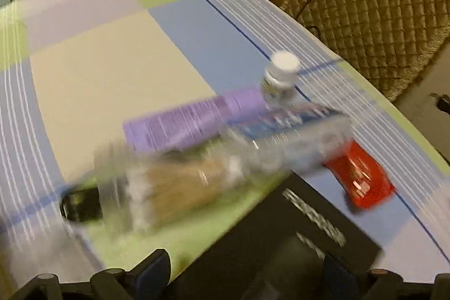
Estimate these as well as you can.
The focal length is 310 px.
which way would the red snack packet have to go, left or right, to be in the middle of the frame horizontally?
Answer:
Left
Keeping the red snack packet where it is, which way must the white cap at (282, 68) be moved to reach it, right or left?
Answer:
Right
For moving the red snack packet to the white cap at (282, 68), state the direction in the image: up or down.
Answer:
Up
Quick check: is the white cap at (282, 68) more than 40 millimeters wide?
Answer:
Nope
